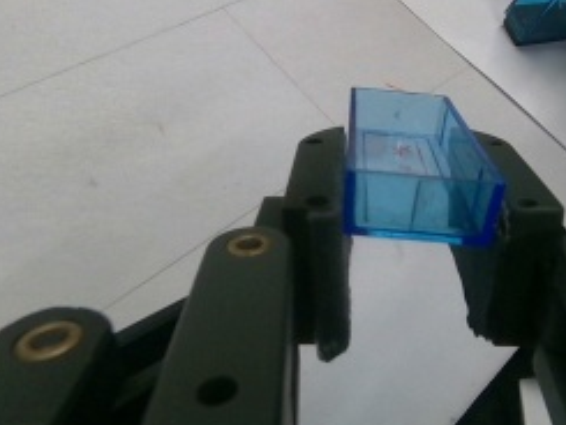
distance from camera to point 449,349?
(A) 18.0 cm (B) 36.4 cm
A
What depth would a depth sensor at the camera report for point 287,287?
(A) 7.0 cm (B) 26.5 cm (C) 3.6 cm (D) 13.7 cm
A
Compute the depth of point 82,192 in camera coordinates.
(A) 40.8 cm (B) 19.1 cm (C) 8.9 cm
B
